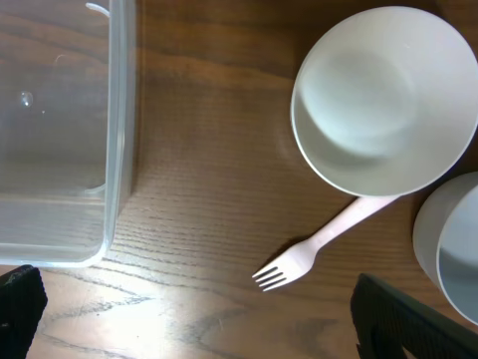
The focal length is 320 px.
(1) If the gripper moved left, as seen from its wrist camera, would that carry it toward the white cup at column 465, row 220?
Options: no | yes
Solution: no
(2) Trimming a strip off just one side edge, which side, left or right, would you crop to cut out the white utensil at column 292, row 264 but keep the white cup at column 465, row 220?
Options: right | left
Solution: left
